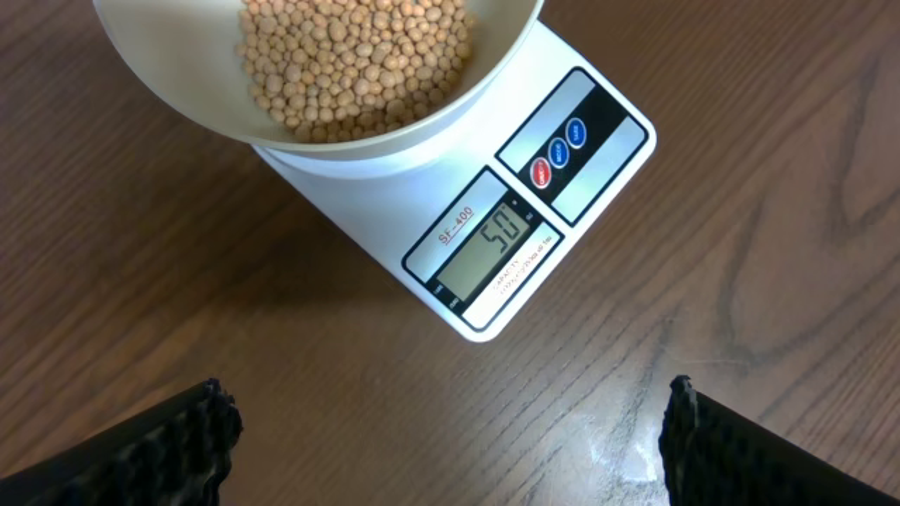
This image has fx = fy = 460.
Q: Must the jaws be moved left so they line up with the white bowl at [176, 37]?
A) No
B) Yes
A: B) Yes
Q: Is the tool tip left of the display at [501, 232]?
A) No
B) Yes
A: B) Yes
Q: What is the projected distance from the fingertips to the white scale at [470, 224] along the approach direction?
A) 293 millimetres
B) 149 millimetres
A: B) 149 millimetres
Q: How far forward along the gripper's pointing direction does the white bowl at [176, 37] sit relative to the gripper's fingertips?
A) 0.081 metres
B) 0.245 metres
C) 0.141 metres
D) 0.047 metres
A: C) 0.141 metres
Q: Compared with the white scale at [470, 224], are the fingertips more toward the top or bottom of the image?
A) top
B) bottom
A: B) bottom
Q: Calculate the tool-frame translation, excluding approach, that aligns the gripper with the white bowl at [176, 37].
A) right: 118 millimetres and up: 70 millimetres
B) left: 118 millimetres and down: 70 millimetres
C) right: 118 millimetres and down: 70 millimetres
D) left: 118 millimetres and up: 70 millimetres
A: D) left: 118 millimetres and up: 70 millimetres
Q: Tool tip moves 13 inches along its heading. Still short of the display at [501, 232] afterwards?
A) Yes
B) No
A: B) No
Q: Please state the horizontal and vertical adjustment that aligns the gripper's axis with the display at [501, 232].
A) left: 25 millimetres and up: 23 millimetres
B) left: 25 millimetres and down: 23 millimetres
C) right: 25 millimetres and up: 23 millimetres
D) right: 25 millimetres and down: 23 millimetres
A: D) right: 25 millimetres and down: 23 millimetres
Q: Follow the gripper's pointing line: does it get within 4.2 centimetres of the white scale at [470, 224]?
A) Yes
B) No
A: A) Yes
